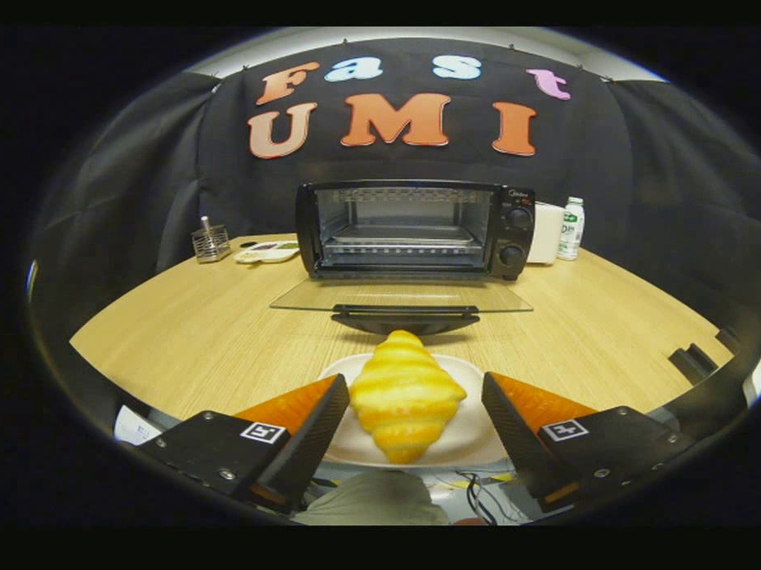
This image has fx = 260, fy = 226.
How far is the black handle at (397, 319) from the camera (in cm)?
26.7
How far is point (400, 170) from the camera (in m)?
0.813
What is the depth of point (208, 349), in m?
0.227
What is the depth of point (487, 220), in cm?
37.8
